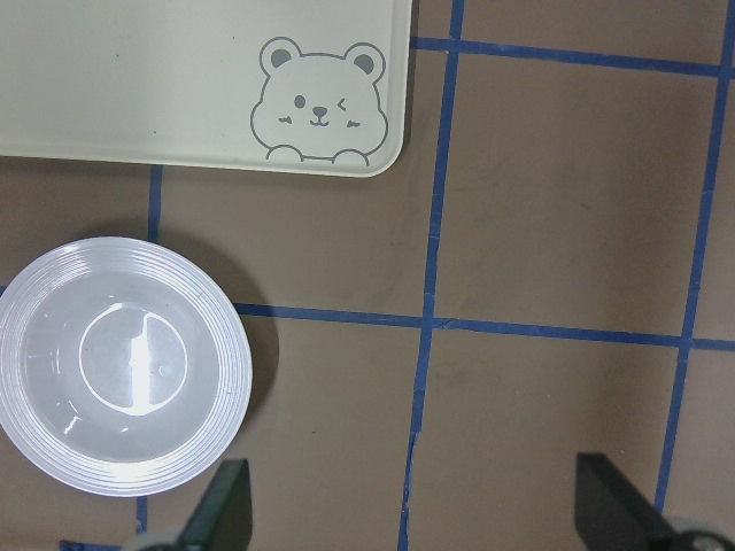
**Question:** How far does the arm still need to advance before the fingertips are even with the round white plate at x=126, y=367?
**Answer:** 30.9 centimeters

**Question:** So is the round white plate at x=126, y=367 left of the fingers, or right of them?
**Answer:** left

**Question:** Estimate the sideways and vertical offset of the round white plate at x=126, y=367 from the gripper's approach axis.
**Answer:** left by 22.9 centimeters, down by 5.9 centimeters

